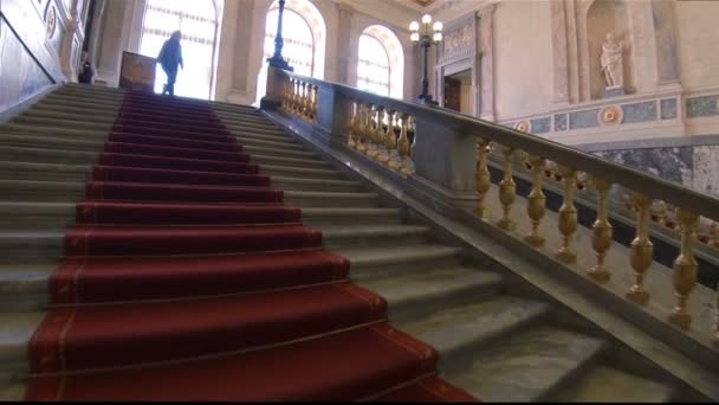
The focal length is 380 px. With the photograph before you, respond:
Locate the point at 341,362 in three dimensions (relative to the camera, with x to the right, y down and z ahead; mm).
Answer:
(-68, 594, 1399)

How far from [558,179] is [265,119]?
434 centimetres

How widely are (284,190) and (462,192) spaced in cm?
153

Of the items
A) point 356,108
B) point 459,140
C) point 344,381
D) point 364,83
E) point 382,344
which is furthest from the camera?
point 364,83

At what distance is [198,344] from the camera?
137 centimetres

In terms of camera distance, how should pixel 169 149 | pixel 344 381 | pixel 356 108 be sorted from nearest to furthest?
1. pixel 344 381
2. pixel 169 149
3. pixel 356 108

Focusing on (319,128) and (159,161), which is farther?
(319,128)

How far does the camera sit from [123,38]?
382 inches

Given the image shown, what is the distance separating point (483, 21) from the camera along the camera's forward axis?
1217 cm

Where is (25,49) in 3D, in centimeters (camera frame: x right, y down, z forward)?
(-333, -153, 376)

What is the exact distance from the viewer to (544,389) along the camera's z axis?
1.38 meters

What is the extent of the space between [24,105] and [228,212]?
292 centimetres

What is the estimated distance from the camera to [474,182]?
2.90 metres

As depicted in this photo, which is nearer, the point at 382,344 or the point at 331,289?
the point at 382,344

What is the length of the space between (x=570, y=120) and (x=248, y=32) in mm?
9203

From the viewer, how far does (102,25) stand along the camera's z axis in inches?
371

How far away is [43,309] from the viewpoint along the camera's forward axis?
1.49 metres

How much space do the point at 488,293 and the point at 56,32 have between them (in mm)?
6849

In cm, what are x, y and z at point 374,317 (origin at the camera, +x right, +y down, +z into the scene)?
(7, 55, 179)

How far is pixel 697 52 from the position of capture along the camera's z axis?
761 centimetres

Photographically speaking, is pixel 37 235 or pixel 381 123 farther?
pixel 381 123

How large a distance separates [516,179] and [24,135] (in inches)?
177

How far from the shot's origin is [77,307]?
1.50 meters
